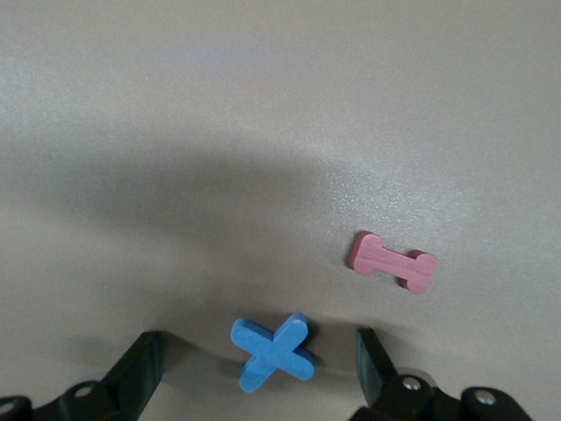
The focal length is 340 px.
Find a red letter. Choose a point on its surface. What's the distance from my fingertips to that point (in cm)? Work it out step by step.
Where the fingertips would meet: pixel (260, 335), depth ≈ 16.4 cm
Red letter: pixel (392, 260), depth ≈ 13.9 cm
Forward = object depth - fingertip depth = 13.9 - 16.4 = -2.5 cm
Right of the fingertips ≈ 5.6 cm
Down from the fingertips ≈ -4.0 cm
Total distance = √(forward² + right² + down²) = √((-2.5)² + 5.6² + (-4.0)²) = 7.3 cm
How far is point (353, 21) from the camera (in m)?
0.137
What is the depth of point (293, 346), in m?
0.139
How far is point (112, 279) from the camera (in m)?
0.142
